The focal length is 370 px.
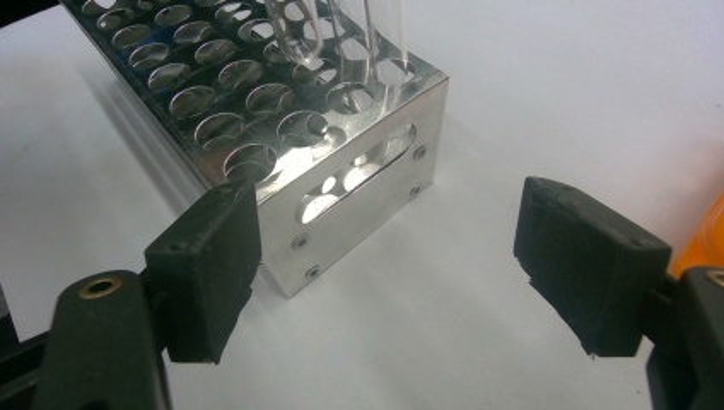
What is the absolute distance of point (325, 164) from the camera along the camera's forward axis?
0.133 m

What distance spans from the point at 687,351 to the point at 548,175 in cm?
15.8

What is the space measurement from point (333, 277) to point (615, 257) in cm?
13.0

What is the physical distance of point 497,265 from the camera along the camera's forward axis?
18.0 cm

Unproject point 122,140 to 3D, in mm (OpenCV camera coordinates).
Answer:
(-159, -44, 246)

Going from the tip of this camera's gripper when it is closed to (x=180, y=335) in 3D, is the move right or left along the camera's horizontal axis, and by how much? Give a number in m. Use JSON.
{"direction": "left", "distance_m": 0.044}

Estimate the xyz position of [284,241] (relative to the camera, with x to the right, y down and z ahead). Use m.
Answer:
(-0.030, 0.014, 0.145)

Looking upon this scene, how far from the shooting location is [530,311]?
0.547ft

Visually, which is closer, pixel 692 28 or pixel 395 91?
pixel 395 91

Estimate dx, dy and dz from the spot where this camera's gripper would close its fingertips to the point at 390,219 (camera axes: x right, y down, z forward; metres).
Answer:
(0.007, -0.001, 0.086)

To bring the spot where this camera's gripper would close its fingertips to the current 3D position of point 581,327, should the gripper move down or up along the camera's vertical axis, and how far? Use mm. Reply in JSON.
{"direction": "down", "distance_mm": 19}

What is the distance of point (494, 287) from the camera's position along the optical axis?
17.4 cm

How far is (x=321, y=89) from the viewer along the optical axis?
0.150 meters

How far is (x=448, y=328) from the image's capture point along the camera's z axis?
16.5 cm

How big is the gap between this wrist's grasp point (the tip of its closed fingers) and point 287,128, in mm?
58

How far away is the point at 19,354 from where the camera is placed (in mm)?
60

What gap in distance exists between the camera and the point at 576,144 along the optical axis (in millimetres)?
216

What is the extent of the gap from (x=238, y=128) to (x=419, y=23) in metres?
0.215

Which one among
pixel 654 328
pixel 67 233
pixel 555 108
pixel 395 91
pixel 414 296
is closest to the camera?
pixel 654 328

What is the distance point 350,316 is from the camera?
0.172 metres

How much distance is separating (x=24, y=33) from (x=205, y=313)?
1.327ft

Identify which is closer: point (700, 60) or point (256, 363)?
point (256, 363)

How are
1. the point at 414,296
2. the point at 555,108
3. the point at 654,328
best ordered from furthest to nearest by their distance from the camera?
the point at 555,108 → the point at 414,296 → the point at 654,328

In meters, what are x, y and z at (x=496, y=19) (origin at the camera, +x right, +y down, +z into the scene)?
(0.107, -0.147, 0.291)

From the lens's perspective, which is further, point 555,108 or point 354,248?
point 555,108

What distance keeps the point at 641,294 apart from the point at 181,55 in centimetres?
19.0
